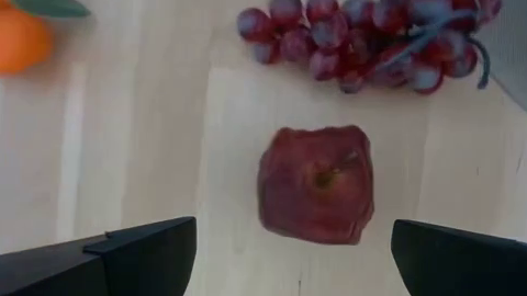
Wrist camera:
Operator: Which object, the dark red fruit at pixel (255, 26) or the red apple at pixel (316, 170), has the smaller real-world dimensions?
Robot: the dark red fruit
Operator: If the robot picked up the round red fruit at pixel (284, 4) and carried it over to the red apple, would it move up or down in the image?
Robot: down
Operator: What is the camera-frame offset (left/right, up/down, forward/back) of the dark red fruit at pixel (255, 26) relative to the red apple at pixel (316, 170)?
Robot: left: 2.8 cm; up: 7.9 cm; forward: 4.0 cm
